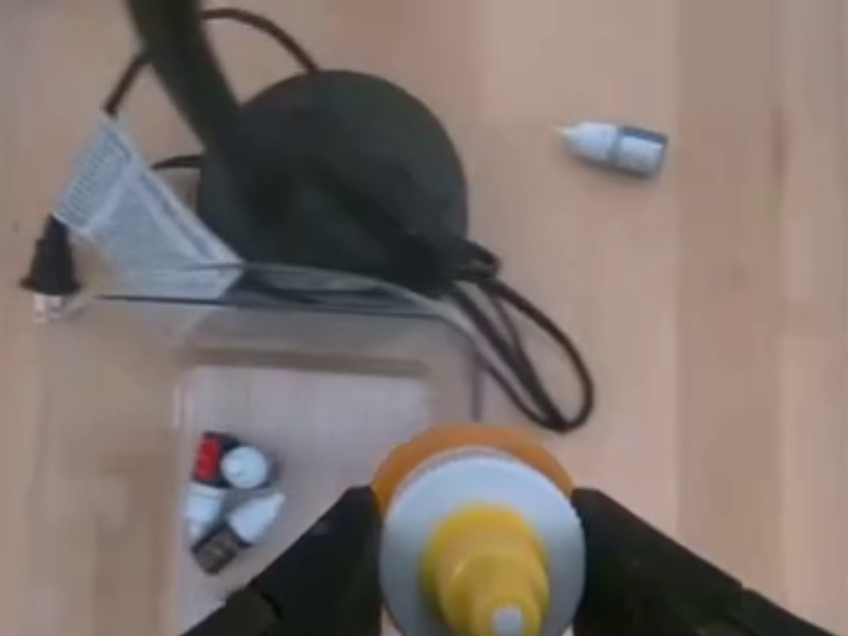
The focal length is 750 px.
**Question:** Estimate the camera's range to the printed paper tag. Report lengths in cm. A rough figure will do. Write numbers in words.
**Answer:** Thirty-three centimetres.

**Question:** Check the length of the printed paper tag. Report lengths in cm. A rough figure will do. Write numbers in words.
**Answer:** Eight centimetres.

